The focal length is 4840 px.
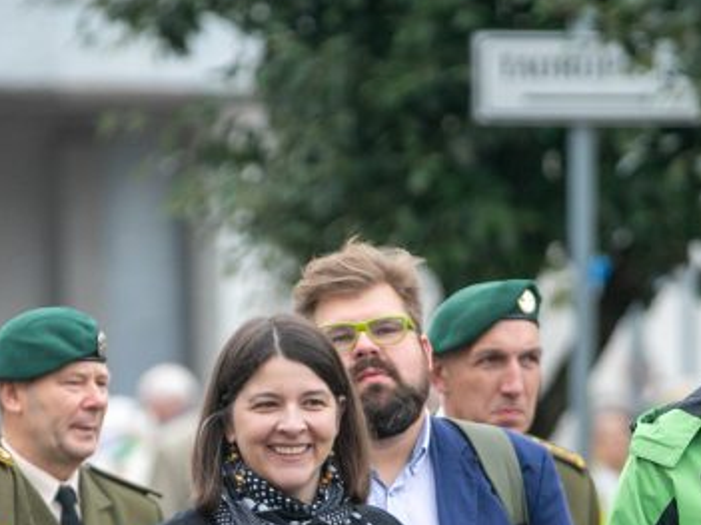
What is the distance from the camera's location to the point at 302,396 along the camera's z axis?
8.66 meters

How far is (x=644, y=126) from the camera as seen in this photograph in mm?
22548

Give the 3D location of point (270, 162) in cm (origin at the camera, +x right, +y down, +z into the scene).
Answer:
(-39, -49, 2372)

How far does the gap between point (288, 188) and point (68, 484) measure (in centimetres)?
1115

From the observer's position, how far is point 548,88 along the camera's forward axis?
18022 mm

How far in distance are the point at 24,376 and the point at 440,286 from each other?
1156 cm

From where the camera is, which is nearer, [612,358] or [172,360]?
[172,360]

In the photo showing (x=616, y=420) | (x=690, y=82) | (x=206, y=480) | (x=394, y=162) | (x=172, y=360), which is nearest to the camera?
(x=206, y=480)

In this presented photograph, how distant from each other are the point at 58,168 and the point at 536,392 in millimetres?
31077

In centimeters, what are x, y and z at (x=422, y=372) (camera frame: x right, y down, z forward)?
(15, 23, 1008)

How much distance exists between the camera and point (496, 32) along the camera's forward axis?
805 inches

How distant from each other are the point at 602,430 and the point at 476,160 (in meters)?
6.28

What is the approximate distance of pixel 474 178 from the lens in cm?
2206

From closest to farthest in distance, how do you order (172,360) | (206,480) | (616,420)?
(206,480)
(616,420)
(172,360)

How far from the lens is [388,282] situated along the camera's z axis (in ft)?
33.8

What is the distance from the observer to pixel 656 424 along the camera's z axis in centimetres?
892

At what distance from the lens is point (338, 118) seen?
21.9m

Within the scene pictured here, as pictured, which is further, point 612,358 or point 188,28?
point 612,358

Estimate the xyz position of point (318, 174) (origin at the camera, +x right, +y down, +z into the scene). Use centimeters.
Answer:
(-15, -40, 2229)

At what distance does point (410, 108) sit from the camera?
72.6 ft

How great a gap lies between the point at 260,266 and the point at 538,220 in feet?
6.53

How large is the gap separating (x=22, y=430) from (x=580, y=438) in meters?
7.49

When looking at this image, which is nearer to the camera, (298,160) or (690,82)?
(690,82)
